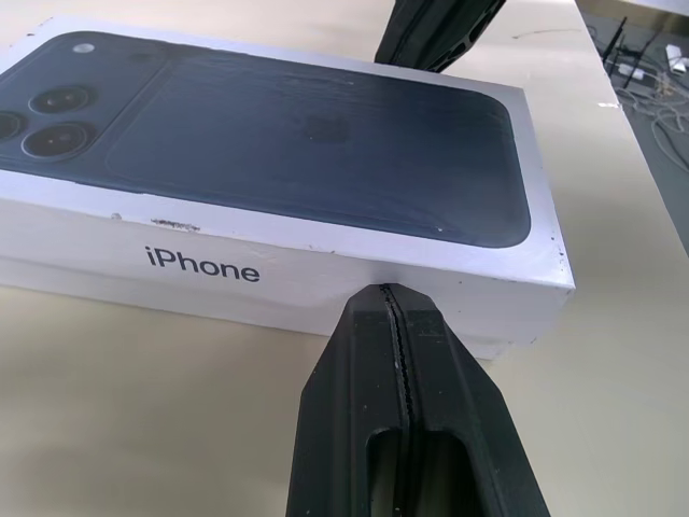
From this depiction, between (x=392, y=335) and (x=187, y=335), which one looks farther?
(x=187, y=335)

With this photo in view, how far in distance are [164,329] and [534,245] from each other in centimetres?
10.5

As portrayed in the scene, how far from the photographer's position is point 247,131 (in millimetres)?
116

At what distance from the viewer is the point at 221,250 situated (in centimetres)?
9.5

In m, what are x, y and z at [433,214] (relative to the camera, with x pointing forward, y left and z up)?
(0.103, -0.021, 0.011)

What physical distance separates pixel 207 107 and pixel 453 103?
7.9cm

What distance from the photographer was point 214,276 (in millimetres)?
104

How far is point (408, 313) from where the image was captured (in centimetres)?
7.6

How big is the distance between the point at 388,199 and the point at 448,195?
0.055 ft

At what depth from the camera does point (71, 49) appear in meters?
0.139

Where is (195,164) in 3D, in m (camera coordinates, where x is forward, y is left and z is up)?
(0.105, 0.037, 0.024)

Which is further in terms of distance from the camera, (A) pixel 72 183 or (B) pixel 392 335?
(A) pixel 72 183

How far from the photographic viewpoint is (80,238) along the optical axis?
0.332ft

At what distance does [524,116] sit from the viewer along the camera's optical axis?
14.1 cm

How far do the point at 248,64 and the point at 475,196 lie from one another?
0.089 metres

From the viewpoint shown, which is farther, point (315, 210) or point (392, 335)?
point (315, 210)

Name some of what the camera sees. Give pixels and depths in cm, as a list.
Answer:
- word iPhone (200, 265): 10.1 cm

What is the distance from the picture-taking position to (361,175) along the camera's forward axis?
0.360 feet
